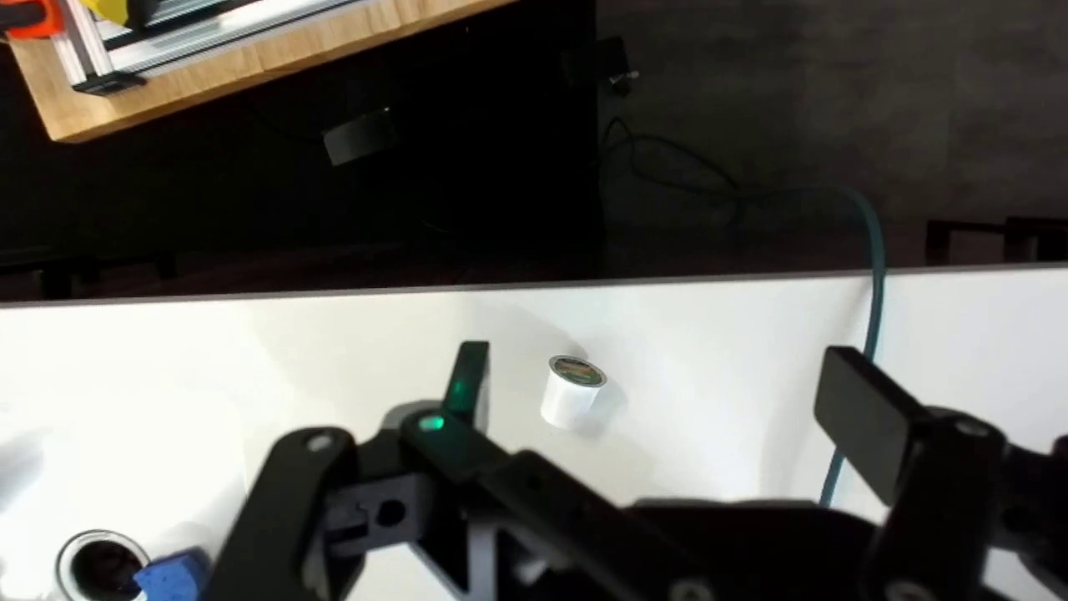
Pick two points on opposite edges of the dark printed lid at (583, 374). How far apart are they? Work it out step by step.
Physical span ≈ 4.8 cm
Endpoints: (550, 358), (603, 384)
Span in the image = √((603 − 550)² + (384 − 358)²) = 59 px
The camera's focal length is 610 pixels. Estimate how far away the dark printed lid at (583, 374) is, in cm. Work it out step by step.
Depth = focal length × physical span ÷ span in the image = 610 × 4.8 ÷ 59 = 49.6 cm
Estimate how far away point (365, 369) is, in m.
0.52
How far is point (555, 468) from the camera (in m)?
0.10
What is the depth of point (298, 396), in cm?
52.7
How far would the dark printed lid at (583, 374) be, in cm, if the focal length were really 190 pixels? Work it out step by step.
Depth = focal length × physical span ÷ span in the image = 190 × 4.8 ÷ 59 = 15.5 cm
